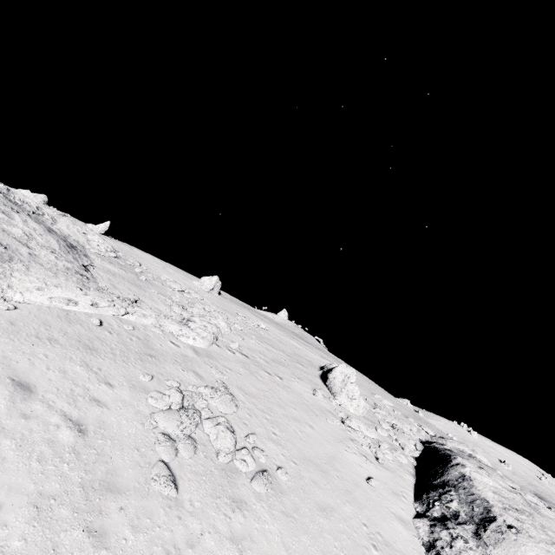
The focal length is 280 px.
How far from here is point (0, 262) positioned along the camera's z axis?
13062mm

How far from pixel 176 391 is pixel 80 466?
4.56 metres

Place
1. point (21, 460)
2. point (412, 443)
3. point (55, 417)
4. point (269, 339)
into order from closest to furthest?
point (21, 460), point (55, 417), point (412, 443), point (269, 339)

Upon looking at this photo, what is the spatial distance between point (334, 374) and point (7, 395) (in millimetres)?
19729

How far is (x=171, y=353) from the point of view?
1547 centimetres

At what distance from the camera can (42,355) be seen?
410 inches

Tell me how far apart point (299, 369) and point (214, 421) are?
13.5 metres

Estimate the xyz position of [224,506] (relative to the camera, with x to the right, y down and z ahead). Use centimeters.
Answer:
(-168, 723, 875)

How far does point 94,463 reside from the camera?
7.82m

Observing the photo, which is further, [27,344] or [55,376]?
[27,344]

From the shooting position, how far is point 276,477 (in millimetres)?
11016

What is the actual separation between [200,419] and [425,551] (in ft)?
35.7

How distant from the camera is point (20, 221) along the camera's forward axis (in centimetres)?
1723

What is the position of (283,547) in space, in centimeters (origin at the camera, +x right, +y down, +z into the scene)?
(17, 834, 856)

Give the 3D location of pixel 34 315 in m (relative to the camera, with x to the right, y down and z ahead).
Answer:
(-10.80, 1.67, 12.32)

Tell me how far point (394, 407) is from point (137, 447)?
89.1 feet

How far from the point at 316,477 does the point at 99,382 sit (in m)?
9.93

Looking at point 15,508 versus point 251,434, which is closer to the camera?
point 15,508

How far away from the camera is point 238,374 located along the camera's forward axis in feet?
57.1

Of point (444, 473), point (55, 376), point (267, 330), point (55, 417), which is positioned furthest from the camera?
point (267, 330)

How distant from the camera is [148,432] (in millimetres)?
9766

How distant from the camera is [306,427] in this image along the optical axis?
1565 centimetres

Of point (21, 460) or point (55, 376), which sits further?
point (55, 376)
